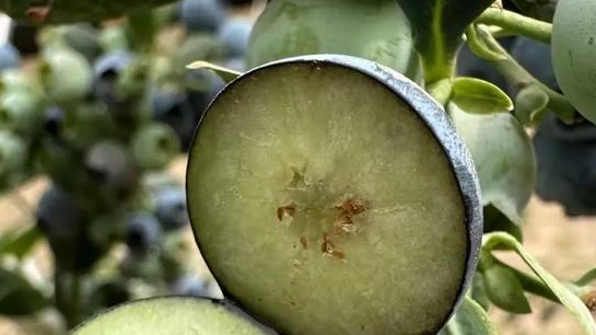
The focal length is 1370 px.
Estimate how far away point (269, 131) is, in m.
0.086
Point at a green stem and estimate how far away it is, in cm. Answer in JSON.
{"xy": [515, 68], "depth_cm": 11.2}
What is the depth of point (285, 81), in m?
0.084
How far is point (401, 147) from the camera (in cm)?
8.4
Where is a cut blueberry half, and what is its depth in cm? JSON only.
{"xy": [335, 205], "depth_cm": 8.7}
